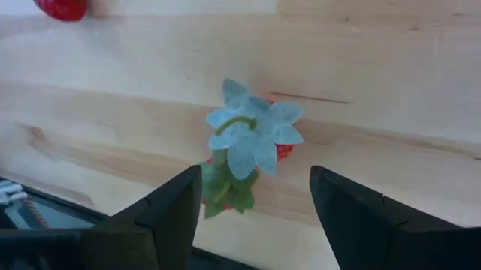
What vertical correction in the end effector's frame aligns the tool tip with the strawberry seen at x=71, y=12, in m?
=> up 0.07
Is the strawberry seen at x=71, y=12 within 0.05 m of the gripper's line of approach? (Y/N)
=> N.
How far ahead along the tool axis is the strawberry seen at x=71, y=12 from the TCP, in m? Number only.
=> 0.04
